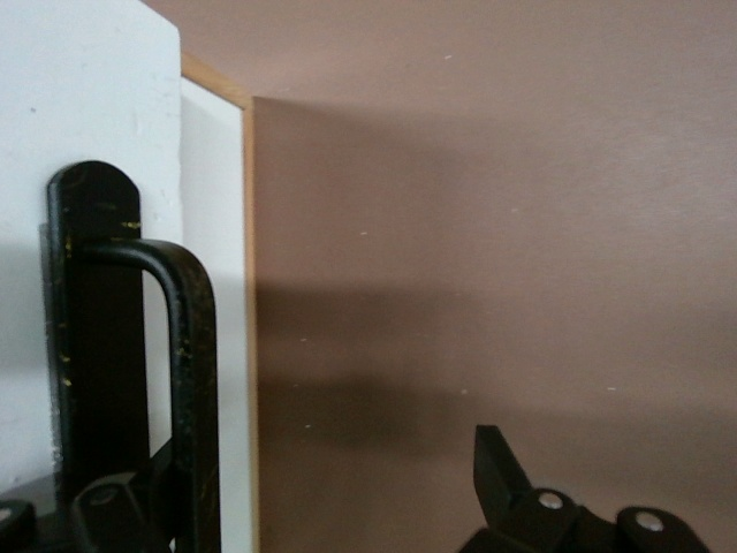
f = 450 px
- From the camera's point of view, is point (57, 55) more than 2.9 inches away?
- Yes
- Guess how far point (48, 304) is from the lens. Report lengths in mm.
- Close to 121 millimeters.
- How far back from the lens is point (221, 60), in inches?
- Maybe 10.8 inches.
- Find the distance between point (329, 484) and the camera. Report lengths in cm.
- Roughly 28.2 centimeters from the viewpoint.
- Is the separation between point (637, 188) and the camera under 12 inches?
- Yes
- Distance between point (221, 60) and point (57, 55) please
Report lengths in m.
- My estimate is 0.167 meters.
